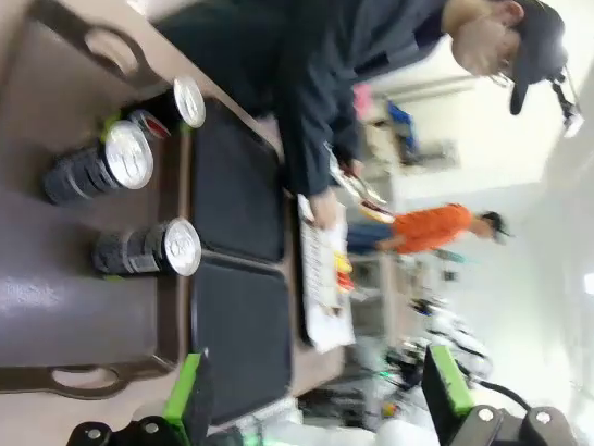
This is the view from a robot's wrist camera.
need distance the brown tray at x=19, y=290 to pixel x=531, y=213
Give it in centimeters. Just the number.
408.2
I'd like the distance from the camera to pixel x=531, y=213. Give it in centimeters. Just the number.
345.0
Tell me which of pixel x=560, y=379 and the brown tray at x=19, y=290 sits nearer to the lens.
brown tray at x=19, y=290
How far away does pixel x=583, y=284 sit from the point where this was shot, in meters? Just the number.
2.388
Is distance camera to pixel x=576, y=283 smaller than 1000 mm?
No.
